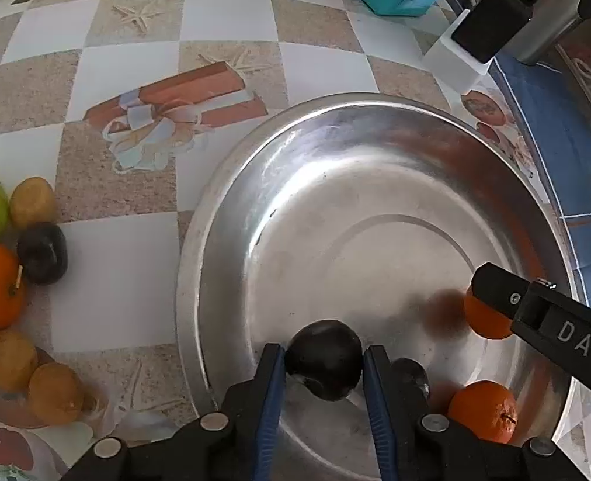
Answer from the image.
Seen from the camera, which is farther off, the spot at (421, 111) or the big shiny metal bowl seen at (221, 222)?
The spot at (421, 111)
Seen from the camera, which is farther off, the dark round plum seen at (324, 358) or the spot at (482, 298)?
The spot at (482, 298)
Seen from the camera, which is farther off, the spot at (200, 277) or the spot at (460, 303)?
The spot at (460, 303)
